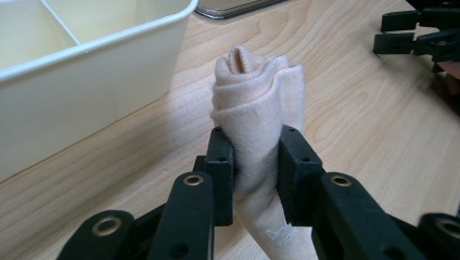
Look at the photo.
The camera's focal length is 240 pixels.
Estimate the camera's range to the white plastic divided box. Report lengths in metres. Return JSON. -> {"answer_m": 0.088}
